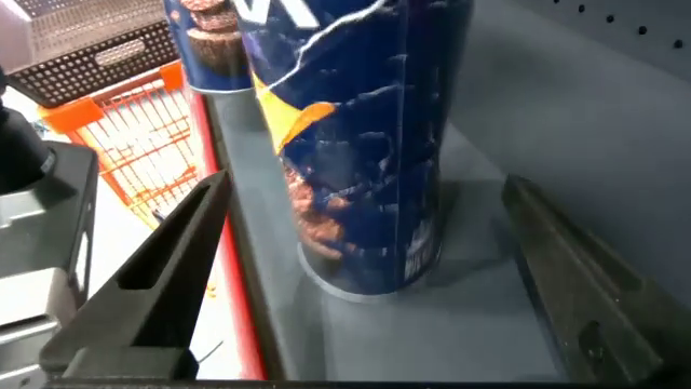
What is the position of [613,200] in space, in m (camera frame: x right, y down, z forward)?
(0.143, 0.004, 0.186)

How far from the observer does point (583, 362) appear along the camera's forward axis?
8.3 centimetres

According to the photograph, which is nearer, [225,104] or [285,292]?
[285,292]

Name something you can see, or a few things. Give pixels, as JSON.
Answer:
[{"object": "orange wire cart", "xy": [130, 130]}]

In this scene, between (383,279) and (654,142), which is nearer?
(383,279)

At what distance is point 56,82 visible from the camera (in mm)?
520

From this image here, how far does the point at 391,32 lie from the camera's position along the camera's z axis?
3.06 inches

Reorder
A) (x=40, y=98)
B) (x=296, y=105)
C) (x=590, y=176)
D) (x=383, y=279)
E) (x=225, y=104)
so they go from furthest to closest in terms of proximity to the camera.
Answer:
(x=40, y=98) > (x=225, y=104) > (x=590, y=176) > (x=383, y=279) > (x=296, y=105)

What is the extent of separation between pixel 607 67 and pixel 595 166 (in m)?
0.11

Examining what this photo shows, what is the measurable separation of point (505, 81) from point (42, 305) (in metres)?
0.40

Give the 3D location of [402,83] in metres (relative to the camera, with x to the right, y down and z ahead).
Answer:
(0.014, -0.027, 0.088)

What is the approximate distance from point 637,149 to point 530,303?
12.5cm

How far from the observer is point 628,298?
0.07 metres

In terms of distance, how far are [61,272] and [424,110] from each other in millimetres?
352

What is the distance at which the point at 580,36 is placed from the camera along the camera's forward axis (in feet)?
0.95

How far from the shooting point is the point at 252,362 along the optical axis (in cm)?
14.9

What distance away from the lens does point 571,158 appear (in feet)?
0.68

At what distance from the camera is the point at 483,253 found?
175 mm
